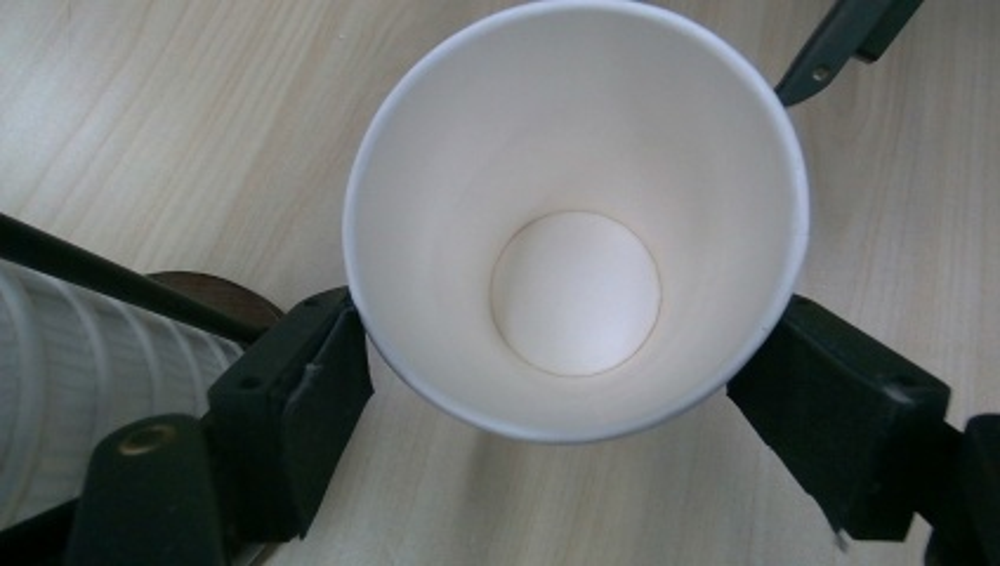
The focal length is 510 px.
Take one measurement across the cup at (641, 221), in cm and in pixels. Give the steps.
Actual size ≈ 7.2 cm
Opposite edges: (345, 221), (807, 221)
Apparent size = 807 - 345 = 462 px
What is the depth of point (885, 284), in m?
0.178
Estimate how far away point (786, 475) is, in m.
0.160
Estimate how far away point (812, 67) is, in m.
0.110
